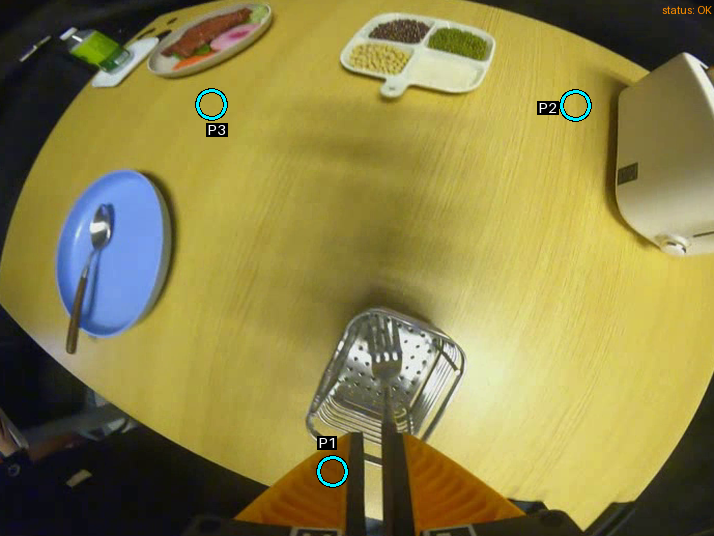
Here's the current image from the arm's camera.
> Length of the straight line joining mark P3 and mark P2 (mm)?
419
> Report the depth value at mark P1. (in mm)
97
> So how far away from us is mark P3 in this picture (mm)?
348
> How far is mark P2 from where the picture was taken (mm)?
277
